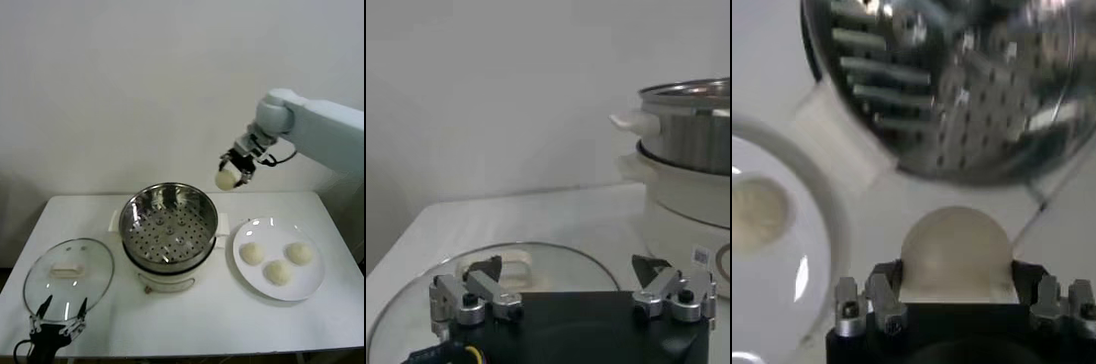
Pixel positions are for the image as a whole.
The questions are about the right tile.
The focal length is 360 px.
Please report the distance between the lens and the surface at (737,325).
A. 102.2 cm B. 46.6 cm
B
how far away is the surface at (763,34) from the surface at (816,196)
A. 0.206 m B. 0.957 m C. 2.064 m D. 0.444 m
A
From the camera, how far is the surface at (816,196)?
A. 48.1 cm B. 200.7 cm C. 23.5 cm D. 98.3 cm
A
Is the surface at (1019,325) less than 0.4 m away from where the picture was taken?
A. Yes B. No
A
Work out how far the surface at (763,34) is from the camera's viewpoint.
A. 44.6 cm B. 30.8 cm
A
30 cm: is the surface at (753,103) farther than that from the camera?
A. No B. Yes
B
